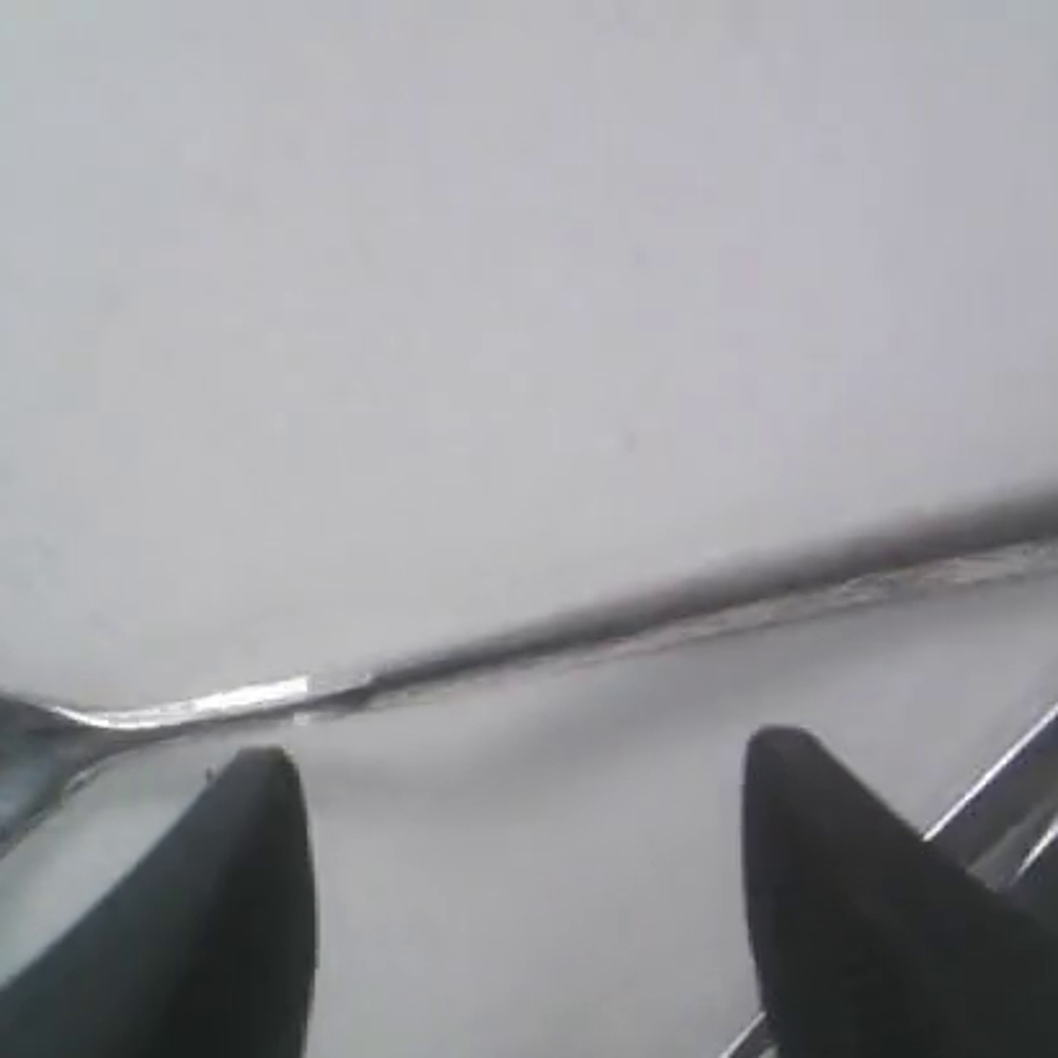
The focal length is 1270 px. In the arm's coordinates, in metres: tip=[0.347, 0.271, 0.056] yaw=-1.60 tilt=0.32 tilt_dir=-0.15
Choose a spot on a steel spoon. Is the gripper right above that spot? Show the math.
Steel spoon: at (458, 656)
Spot straight below the gripper: (481, 790)
Offset right in the picture ≈ -0.004 m
Offset up in the picture ≈ 0.018 m
Picture right, in the arm's axes = (cos(yaw), sin(yaw)) = (cos(-1.60), sin(-1.60)) = (-0.029, -1.000)
Picture up, in the arm's axes = (-sin(yaw), cos(yaw)) = (1.000, -0.029)
Move = offset right × picture right + offset up × picture up = -0.004 × (-0.029, -1.000) + 0.018 × (1.000, -0.029) = (0.018, 0.003) m
Goal = tip + move = (0.347, 0.271) + (0.018, 0.003) = (0.365, 0.274) m
Length of the move = √(0.018² + 0.003²) = 0.018 m
Lined up (within 0.02 m)? 0.018 < 0.02, so yes
